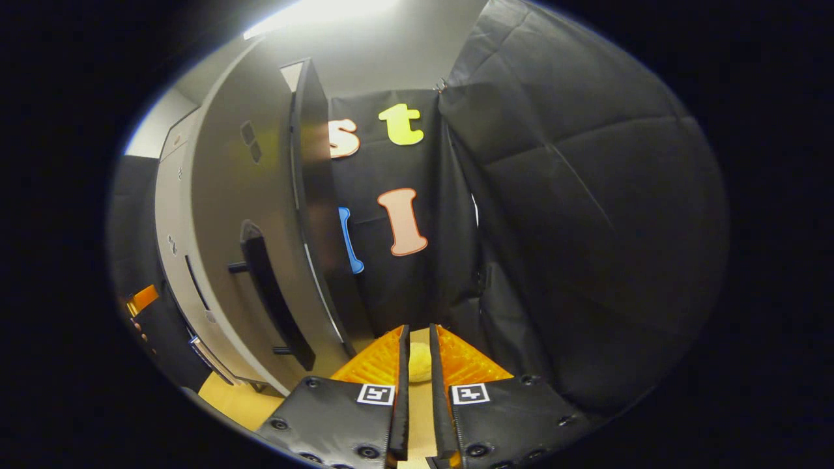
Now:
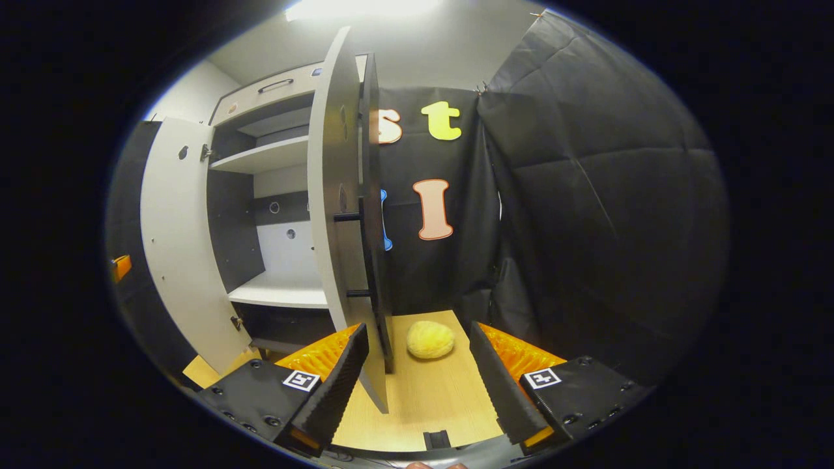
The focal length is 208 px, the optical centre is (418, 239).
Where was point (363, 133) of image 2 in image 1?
[295, 150]
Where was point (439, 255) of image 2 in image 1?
[416, 269]
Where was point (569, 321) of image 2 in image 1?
[569, 325]
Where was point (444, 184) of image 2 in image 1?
[411, 192]
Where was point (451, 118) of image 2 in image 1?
[411, 121]
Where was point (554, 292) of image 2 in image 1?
[548, 295]
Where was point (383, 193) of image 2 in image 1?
[344, 211]
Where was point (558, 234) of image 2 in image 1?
[542, 232]
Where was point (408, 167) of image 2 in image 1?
[371, 179]
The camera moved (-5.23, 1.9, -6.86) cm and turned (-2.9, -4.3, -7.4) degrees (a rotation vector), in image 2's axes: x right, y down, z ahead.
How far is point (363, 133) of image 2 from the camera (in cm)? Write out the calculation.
Same point in image 1: (295, 150)
Lens distortion: too large to triangulate
Depth by eye: about 34.1 cm
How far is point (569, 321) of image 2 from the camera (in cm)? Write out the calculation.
Same point in image 1: (569, 325)
Lens distortion: too large to triangulate
Depth by eye: about 48.5 cm
